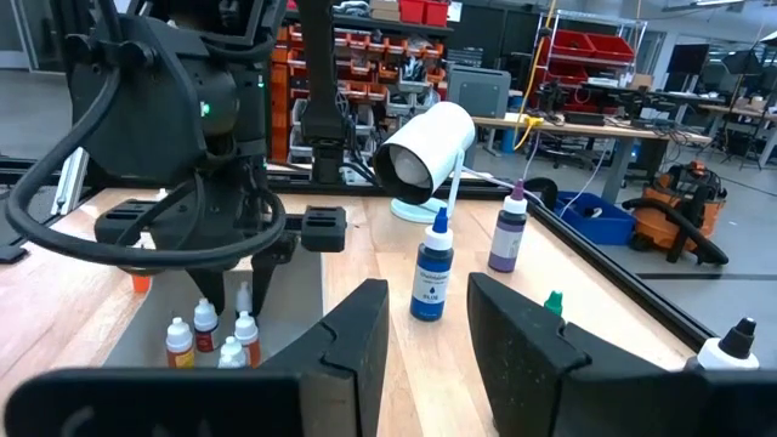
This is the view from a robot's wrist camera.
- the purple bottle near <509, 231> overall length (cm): 11.4
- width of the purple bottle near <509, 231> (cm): 3.3
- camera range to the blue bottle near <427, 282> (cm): 36.9
